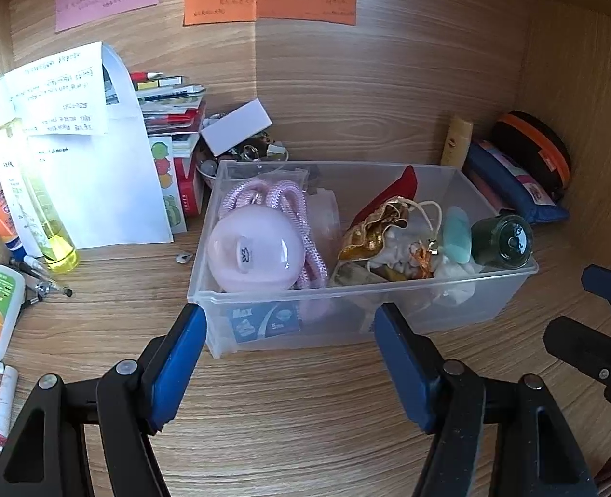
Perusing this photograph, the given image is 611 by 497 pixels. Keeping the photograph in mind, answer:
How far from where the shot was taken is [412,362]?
78 mm

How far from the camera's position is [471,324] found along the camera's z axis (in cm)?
24.8

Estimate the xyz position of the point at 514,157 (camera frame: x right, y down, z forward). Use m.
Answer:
(0.332, -0.137, 0.365)

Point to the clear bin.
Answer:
(459, 301)

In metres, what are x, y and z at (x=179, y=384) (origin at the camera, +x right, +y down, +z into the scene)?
(-0.038, 0.043, 0.079)

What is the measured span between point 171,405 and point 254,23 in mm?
364

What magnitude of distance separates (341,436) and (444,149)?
41.4 centimetres

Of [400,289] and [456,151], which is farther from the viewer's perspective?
[456,151]

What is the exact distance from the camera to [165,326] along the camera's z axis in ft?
0.766

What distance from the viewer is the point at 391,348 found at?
9.4 centimetres

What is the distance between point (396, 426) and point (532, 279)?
0.258 m

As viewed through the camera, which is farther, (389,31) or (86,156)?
(389,31)

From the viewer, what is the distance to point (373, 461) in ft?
0.534

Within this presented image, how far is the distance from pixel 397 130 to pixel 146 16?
1.230 ft

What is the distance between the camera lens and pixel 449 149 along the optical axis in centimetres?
39.9

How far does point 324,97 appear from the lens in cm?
34.7

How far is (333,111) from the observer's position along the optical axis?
36.2cm

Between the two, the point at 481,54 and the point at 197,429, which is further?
the point at 481,54
